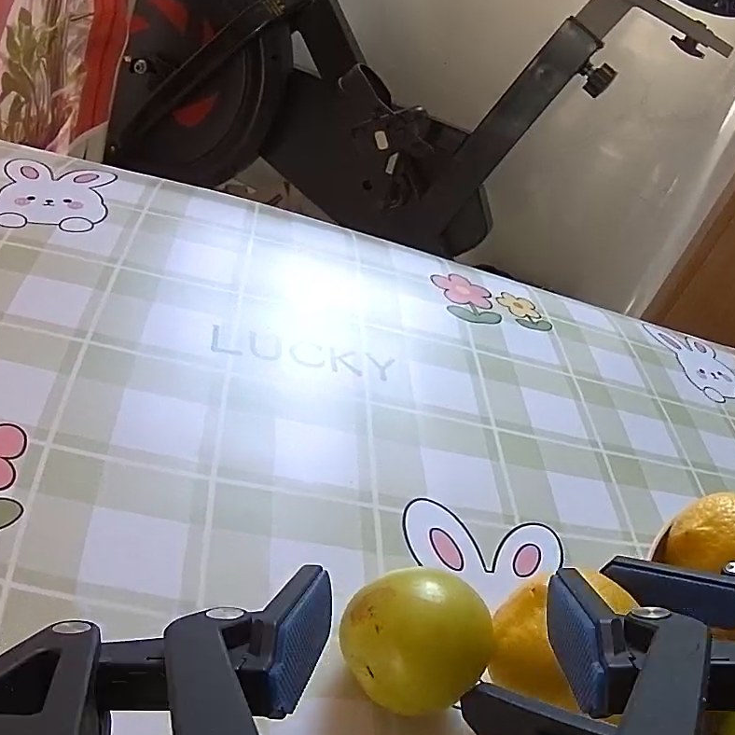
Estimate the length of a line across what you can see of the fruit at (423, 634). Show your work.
Physical span: about 4.5 cm
Edge pixels: (356, 680), (479, 597)
Apparent span = sqrt((479 - 356)^2 + (680 - 597)^2) = 148 px
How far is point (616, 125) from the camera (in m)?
1.257
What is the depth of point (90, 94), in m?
0.904
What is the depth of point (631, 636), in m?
0.104
